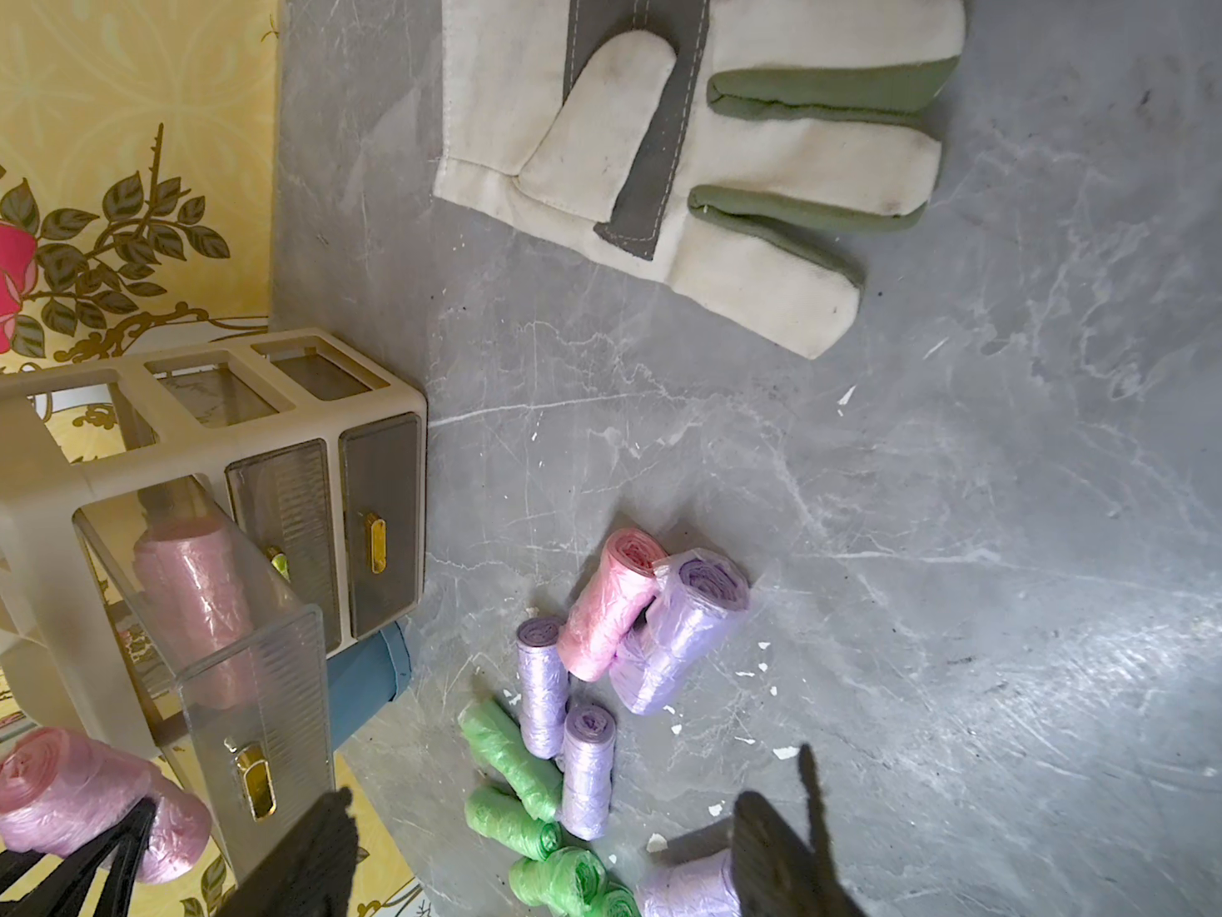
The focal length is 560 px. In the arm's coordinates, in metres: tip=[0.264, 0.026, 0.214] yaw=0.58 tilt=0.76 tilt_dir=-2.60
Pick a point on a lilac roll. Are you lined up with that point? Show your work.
Lilac roll: at (702, 605)
Spot straight below the gripper: (885, 469)
Gap right in the image ≈ -0.053 m
Gap up in the image ≈ -0.072 m
Image right, in the arm's axes = (cos(yaw), sin(yaw)) = (cos(0.58), sin(0.58)) = (0.836, 0.548)
Image up, in the arm's axes = (-sin(yaw), cos(yaw)) = (-0.548, 0.836)
Move = gap right × image right + gap up × image up = -0.053 × (0.836, 0.548) + (-0.072) × (-0.548, 0.836) = (-0.005, -0.089) m
New position = tip + move = (0.264, 0.026) + (-0.005, -0.089) = (0.259, -0.063) m
Length of the move = √((-0.005)² + (-0.089)²) = 0.089 m
Lined up (within 0.02 m)? 0.089 ≥ 0.02, so no
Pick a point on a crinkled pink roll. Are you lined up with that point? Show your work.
Crinkled pink roll: at (619, 588)
Spot straight below the gripper: (885, 469)
Gap right in the image ≈ -0.102 m
Gap up in the image ≈ -0.085 m
Image right, in the arm's axes = (cos(yaw), sin(yaw)) = (cos(0.58), sin(0.58)) = (0.836, 0.548)
Image up, in the arm's axes = (-sin(yaw), cos(yaw)) = (-0.548, 0.836)
Move = gap right × image right + gap up × image up = -0.102 × (0.836, 0.548) + (-0.085) × (-0.548, 0.836) = (-0.039, -0.127) m
New position = tip + move = (0.264, 0.026) + (-0.039, -0.127) = (0.225, -0.101) m
Length of the move = √((-0.039)² + (-0.127)²) = 0.133 m
Lined up (within 0.02 m)? 0.133 ≥ 0.02, so no
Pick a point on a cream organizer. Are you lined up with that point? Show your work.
Cream organizer: at (136, 668)
Spot straight below the gripper: (885, 469)
Gap right in the image ≈ -0.326 m
Gap up in the image ≈ -0.150 m
Image right, in the arm's axes = (cos(yaw), sin(yaw)) = (cos(0.58), sin(0.58)) = (0.836, 0.548)
Image up, in the arm's axes = (-sin(yaw), cos(yaw)) = (-0.548, 0.836)
Move = gap right × image right + gap up × image up = -0.326 × (0.836, 0.548) + (-0.150) × (-0.548, 0.836) = (-0.190, -0.304) m
New position = tip + move = (0.264, 0.026) + (-0.190, -0.304) = (0.074, -0.278) m
Length of the move = √((-0.190)² + (-0.304)²) = 0.358 m
Lined up (within 0.02 m)? 0.358 ≥ 0.02, so no
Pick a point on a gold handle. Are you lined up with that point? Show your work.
Gold handle: at (375, 522)
Spot straight below the gripper: (885, 469)
Gap right in the image ≈ -0.306 m
Gap up in the image ≈ -0.108 m
Image right, in the arm's axes = (cos(yaw), sin(yaw)) = (cos(0.58), sin(0.58)) = (0.836, 0.548)
Image up, in the arm's axes = (-sin(yaw), cos(yaw)) = (-0.548, 0.836)
Move = gap right × image right + gap up × image up = -0.306 × (0.836, 0.548) + (-0.108) × (-0.548, 0.836) = (-0.197, -0.258) m
New position = tip + move = (0.264, 0.026) + (-0.197, -0.258) = (0.067, -0.232) m
Length of the move = √((-0.197)² + (-0.258)²) = 0.325 m
Lined up (within 0.02 m)? 0.325 ≥ 0.02, so no
